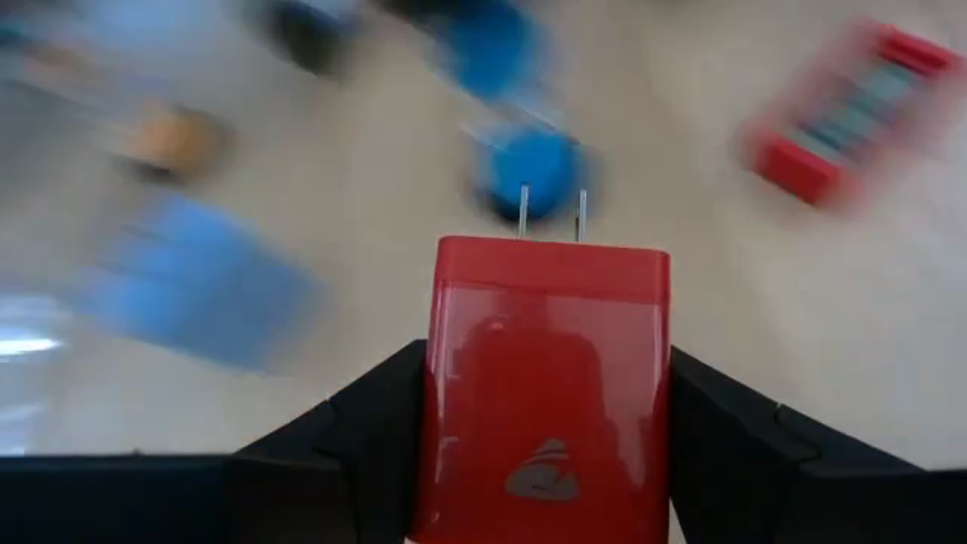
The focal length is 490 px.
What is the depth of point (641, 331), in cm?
8.5
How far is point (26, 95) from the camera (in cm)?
29.7
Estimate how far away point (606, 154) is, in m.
0.202
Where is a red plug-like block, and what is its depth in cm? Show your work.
Location: (546, 377)
Edge pixels: (426, 389), (668, 392)
Size in the image = sqrt((668 - 426)**2 + (392 - 389)**2) = 242 px
True size ~ 4.2 cm
Distance from the camera = focal length * true size / size in the image = 490 * 4.2 / 242 = 8.5 cm
